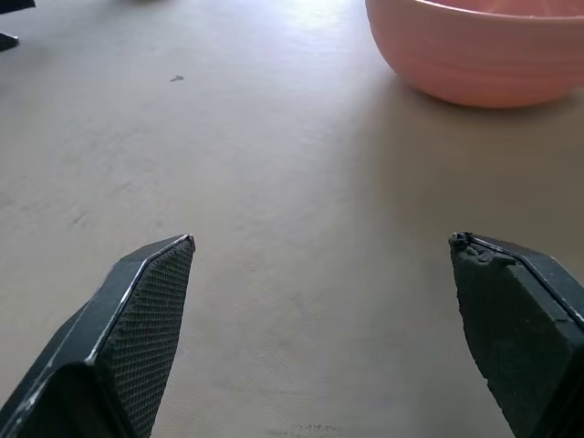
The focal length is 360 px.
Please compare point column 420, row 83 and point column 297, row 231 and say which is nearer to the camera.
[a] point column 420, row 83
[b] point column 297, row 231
[b] point column 297, row 231
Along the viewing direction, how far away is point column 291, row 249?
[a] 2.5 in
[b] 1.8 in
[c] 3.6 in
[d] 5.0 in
[d] 5.0 in
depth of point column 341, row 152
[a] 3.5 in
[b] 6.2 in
[b] 6.2 in
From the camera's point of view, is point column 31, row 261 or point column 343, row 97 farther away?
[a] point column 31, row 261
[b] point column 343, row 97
[b] point column 343, row 97
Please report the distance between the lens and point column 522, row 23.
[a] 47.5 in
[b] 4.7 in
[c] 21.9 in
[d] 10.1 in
[b] 4.7 in
